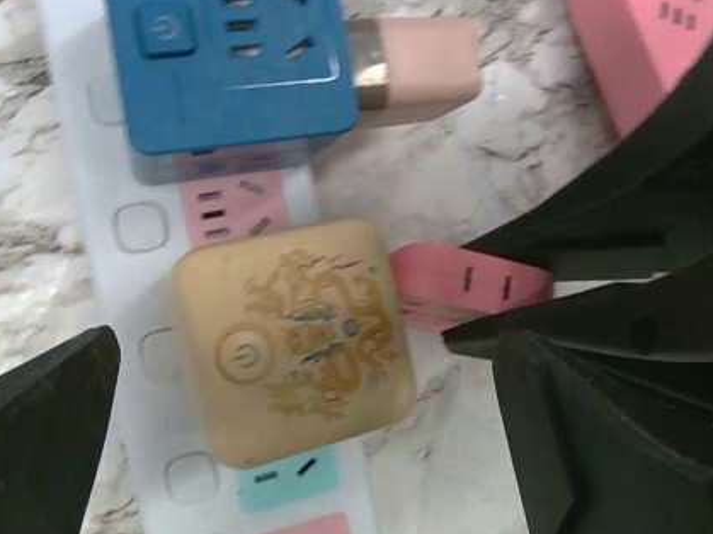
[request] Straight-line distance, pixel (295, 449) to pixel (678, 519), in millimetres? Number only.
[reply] 106
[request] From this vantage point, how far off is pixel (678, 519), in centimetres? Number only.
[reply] 7.4
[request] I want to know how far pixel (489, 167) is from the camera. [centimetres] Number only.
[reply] 27.9
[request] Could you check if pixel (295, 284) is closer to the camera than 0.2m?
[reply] yep
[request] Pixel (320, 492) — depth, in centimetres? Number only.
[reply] 23.3
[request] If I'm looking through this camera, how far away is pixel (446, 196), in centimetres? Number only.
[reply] 27.5
